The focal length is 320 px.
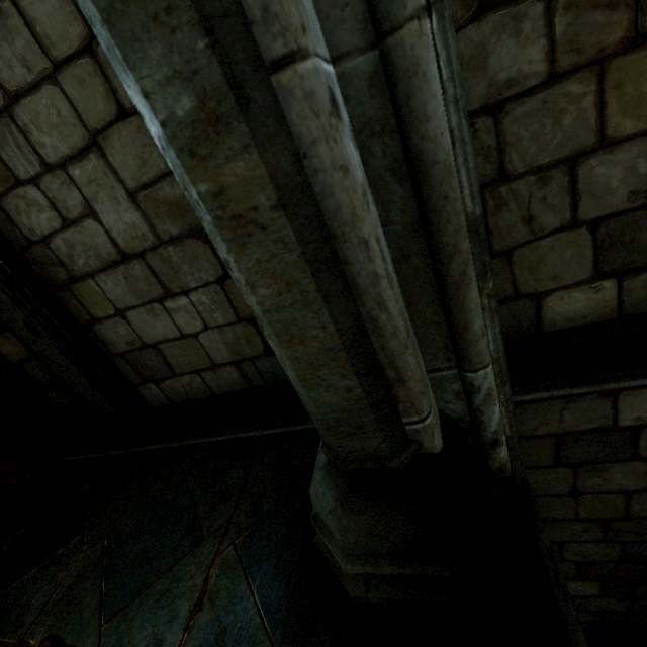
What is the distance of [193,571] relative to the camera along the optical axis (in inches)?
76.6

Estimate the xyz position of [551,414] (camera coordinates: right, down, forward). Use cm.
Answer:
(150, 60, 212)

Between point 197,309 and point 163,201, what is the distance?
33.0 inches

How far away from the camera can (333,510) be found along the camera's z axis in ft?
2.65

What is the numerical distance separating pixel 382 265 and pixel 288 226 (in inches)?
7.2

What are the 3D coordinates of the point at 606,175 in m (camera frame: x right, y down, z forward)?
(1.47, -0.77, 1.68)

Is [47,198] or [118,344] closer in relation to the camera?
[47,198]

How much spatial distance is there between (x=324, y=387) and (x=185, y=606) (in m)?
1.98

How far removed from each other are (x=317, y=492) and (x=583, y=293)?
210 centimetres

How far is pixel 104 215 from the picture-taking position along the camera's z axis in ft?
7.63

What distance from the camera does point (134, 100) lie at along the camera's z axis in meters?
0.48

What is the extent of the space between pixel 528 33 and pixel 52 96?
2.62m

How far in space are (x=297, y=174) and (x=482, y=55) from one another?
5.48 ft

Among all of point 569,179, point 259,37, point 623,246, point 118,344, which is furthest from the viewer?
point 118,344

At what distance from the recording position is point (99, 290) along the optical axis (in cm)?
270

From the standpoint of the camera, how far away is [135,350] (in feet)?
9.89

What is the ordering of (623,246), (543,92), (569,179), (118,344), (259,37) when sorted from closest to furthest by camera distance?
(259,37) → (543,92) → (569,179) → (623,246) → (118,344)

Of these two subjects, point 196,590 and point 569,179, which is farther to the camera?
point 196,590

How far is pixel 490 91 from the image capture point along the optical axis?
159 cm

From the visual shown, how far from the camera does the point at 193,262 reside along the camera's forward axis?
2404 millimetres

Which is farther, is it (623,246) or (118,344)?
(118,344)

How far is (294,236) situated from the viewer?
51 centimetres

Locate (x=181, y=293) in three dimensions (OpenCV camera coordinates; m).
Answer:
(-1.13, -0.24, 2.57)
